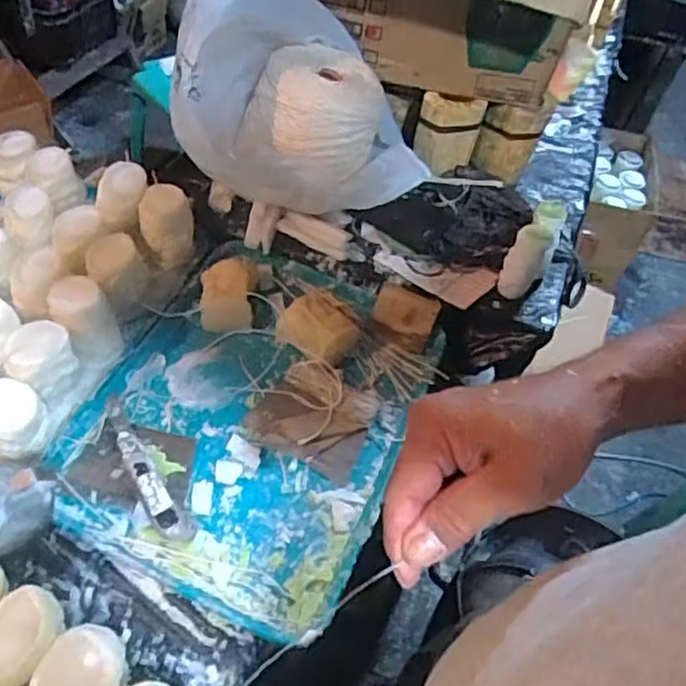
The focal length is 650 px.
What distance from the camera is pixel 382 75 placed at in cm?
88.8

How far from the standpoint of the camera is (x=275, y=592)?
670 millimetres

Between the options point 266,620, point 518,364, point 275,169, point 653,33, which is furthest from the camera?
point 653,33

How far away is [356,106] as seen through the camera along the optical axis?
0.79m

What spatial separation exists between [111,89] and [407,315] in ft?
5.91

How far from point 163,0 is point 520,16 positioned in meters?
1.89

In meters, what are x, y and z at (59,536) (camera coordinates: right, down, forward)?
(-0.290, 0.196, 0.673)

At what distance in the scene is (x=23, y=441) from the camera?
0.67 meters

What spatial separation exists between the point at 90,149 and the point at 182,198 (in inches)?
53.70

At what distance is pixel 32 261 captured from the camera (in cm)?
74.9

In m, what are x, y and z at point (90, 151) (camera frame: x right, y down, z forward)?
(-0.797, -0.603, 1.986)

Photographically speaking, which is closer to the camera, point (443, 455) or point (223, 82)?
point (443, 455)

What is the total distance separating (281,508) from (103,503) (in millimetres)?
189

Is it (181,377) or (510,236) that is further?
(510,236)

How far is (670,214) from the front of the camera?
2133 mm

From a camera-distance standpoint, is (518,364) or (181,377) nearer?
(181,377)

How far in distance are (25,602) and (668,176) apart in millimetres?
2298

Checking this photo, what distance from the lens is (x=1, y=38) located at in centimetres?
180.1

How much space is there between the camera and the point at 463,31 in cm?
80.3

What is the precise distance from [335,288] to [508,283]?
22.6cm

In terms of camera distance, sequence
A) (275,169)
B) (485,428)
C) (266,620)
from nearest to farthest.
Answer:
(485,428)
(266,620)
(275,169)

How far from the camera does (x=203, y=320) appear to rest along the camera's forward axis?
0.82 meters

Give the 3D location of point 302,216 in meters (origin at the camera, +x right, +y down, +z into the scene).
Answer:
(-0.055, -0.173, 0.877)
